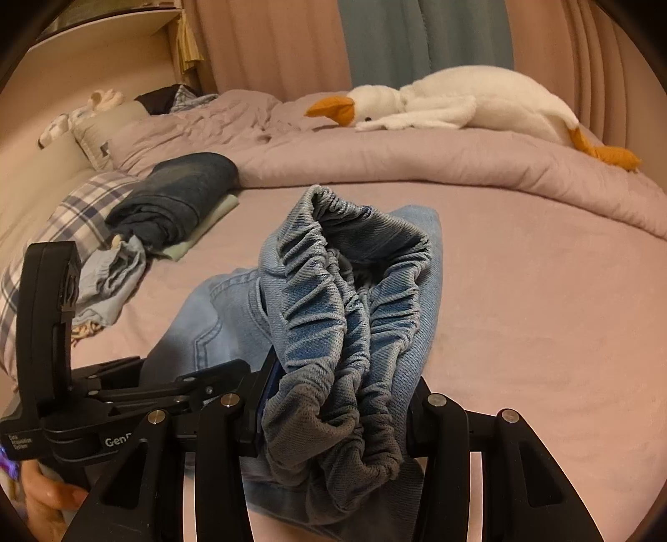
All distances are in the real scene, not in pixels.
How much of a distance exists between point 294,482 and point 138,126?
0.922m

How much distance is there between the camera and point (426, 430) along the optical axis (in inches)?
2.67

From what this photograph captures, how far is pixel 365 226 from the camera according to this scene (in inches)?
4.03

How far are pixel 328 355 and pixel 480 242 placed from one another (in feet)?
0.743

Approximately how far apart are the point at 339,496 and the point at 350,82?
1.385 m

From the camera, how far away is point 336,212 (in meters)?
0.097

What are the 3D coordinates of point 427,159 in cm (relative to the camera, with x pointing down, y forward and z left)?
(-18.2, 32.3, -13.8)

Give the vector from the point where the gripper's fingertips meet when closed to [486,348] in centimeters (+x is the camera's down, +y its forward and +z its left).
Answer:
(0.8, 2.3, -10.6)

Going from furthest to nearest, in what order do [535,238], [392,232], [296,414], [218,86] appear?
1. [218,86]
2. [535,238]
3. [392,232]
4. [296,414]

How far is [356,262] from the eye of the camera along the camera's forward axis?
11.6 centimetres

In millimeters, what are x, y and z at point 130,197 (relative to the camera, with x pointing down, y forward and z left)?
(-140, 300, 324)

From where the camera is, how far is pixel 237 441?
0.062 meters

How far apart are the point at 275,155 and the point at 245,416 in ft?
1.416

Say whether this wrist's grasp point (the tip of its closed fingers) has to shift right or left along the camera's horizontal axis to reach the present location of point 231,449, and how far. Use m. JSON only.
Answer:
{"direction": "left", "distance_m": 0.029}

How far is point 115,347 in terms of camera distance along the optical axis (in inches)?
8.34

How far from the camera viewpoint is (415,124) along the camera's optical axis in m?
0.382

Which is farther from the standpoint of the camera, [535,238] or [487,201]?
[487,201]

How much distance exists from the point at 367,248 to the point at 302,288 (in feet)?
0.122

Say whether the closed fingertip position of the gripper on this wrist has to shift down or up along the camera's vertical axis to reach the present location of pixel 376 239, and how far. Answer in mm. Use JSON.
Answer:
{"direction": "up", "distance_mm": 56}

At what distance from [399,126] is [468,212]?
0.771ft

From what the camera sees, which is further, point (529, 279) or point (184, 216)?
point (184, 216)

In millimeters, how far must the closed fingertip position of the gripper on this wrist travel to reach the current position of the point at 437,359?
76

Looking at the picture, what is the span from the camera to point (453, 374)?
147 millimetres

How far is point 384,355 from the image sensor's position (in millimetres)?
92

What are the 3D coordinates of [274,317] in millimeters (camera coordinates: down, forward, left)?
(12, 93, 21)

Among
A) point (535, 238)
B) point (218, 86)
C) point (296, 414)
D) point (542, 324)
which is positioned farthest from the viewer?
point (218, 86)
